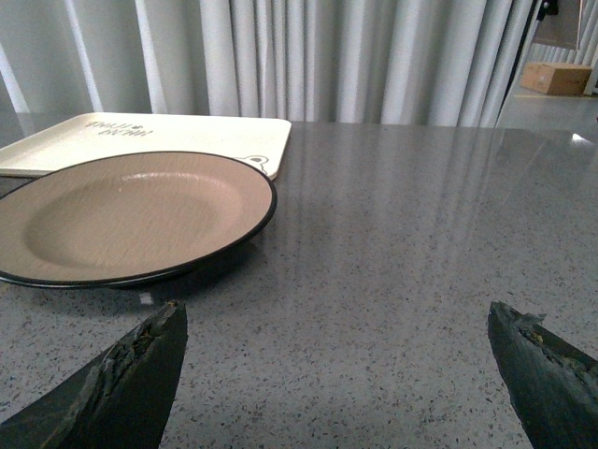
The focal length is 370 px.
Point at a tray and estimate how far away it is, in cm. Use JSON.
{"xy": [92, 136], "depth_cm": 60.6}
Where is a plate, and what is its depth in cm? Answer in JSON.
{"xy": [132, 219], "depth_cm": 33.1}
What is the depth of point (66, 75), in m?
0.73
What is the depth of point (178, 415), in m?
0.20
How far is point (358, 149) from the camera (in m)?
0.59
